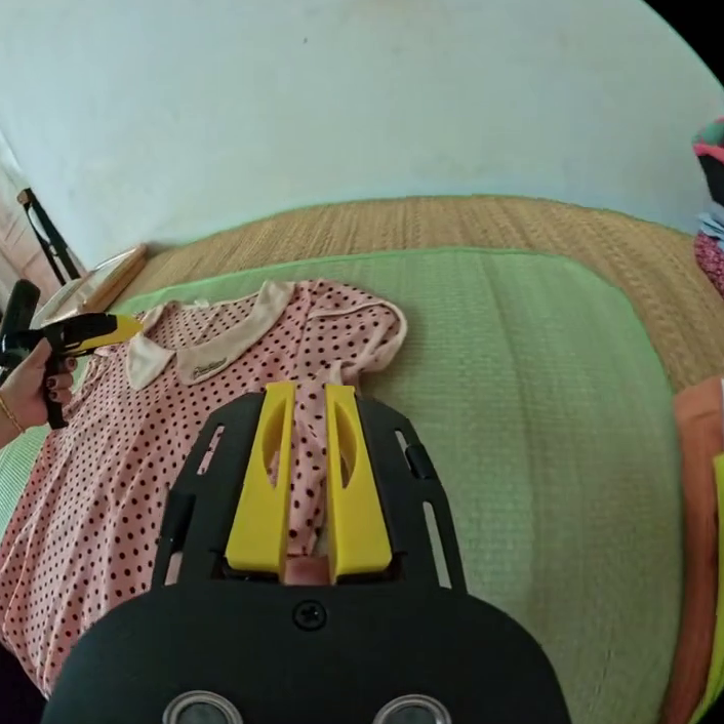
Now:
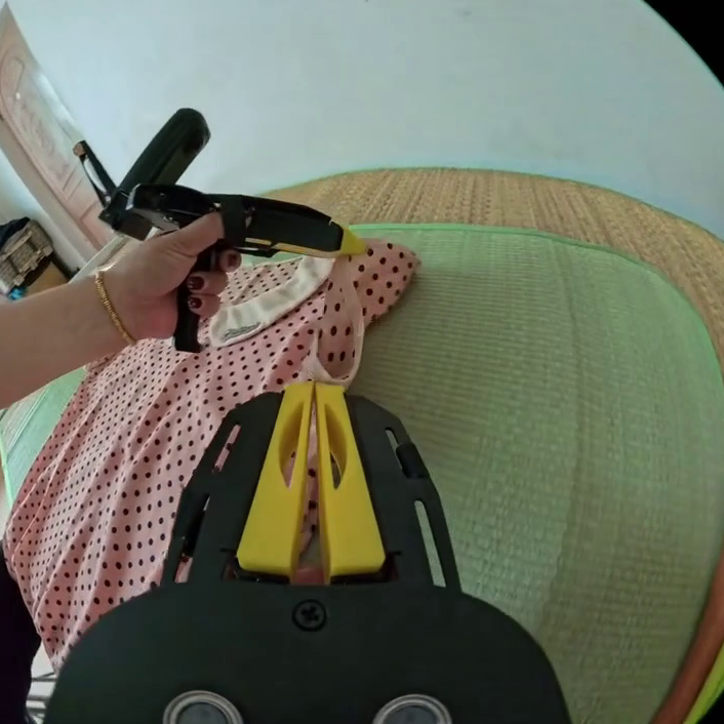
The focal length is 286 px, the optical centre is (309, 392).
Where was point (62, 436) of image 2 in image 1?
[34, 494]
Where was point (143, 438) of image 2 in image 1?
[126, 481]
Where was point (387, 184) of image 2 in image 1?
[325, 219]
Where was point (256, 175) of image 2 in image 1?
[199, 220]
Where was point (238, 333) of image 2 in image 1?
[207, 370]
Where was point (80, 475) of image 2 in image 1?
[62, 530]
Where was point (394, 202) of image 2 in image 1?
[333, 236]
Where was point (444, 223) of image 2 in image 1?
[380, 250]
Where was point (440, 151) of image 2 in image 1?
[369, 184]
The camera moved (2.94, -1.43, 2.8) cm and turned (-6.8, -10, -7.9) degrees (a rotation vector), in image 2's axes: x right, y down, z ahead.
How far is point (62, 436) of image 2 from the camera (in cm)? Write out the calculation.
In image 1: (34, 494)
Lens distortion: too large to triangulate
Depth ≈ 42.4 cm
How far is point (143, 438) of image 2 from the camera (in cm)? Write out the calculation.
In image 1: (126, 481)
Lens distortion: too large to triangulate
Depth ≈ 33.6 cm
